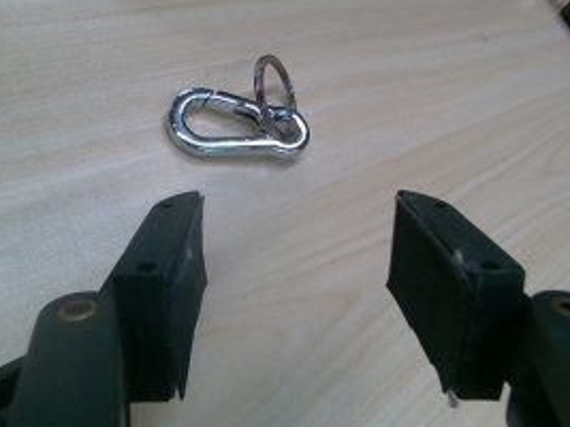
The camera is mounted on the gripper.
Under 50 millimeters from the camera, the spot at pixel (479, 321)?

nope

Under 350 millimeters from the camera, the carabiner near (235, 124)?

yep

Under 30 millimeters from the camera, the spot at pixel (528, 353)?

nope

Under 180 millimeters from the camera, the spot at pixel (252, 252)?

yep

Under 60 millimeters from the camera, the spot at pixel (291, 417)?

nope

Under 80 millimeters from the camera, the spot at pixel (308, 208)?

nope

